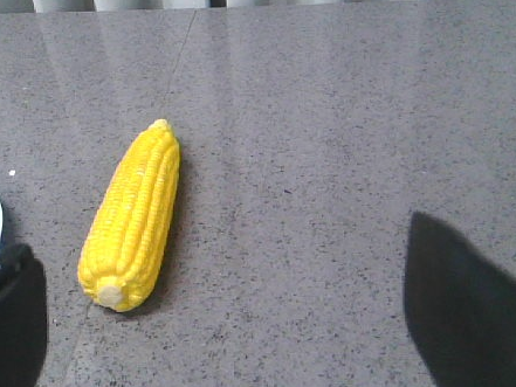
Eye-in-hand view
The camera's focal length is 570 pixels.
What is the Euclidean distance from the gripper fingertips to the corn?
approx. 9 in
